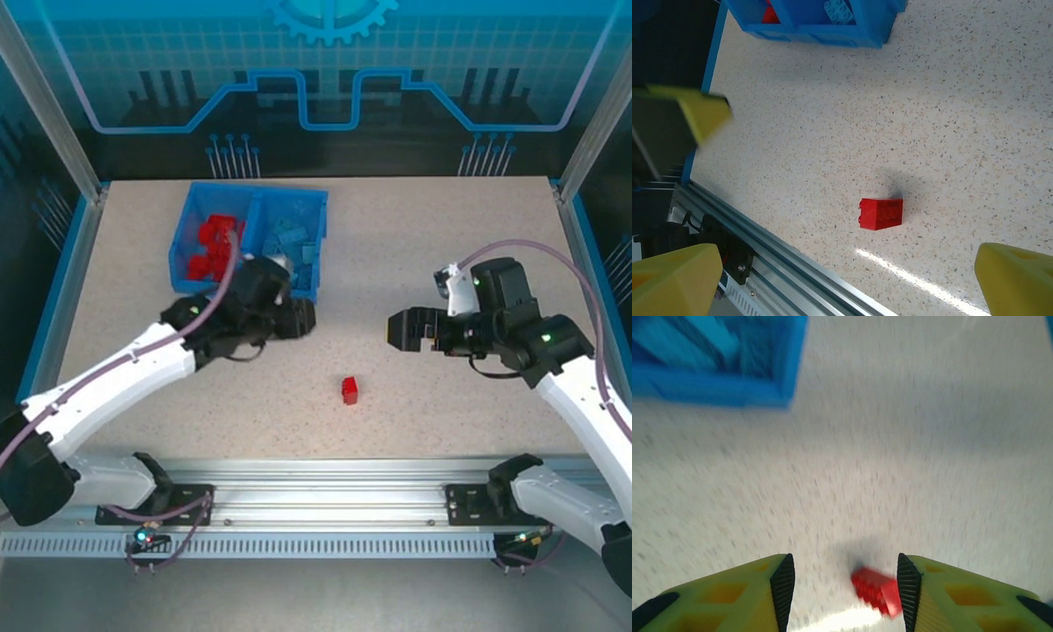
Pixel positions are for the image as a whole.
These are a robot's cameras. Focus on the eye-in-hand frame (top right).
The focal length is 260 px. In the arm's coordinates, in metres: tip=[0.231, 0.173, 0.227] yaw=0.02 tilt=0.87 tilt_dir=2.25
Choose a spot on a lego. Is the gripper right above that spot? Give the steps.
Lego: at (881, 213)
Spot straight below the gripper: (971, 224)
Error right in the picture ≈ -0.079 m
Error up in the picture ≈ 0.013 m
Picture right, in the arm's axes = (cos(yaw), sin(yaw)) = (cos(0.02), sin(0.02)) = (1.000, 0.020)
Picture up, in the arm's axes = (-sin(yaw), cos(yaw)) = (-0.020, 1.000)
Move = error right × picture right + error up × picture up = -0.079 × (1.000, 0.020) + 0.013 × (-0.020, 1.000) = (-0.079, 0.011) m
Goal = tip + move = (0.231, 0.173) + (-0.079, 0.011) = (0.152, 0.184) m
Length of the move = √((-0.079)² + 0.011²) = 0.080 m
Lined up (within 0.02 m)? 0.080 ≥ 0.02, so no
